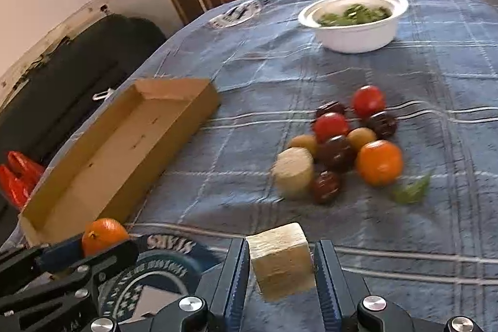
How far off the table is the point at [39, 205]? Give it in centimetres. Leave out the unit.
2.0
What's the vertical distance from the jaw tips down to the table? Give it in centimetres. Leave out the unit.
7.4
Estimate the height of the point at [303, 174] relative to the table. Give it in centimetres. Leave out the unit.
2.3
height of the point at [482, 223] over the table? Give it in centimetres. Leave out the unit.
0.0
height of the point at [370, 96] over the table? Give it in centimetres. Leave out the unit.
2.4
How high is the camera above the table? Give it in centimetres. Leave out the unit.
19.0
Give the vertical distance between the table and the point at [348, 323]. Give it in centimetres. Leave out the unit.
10.7
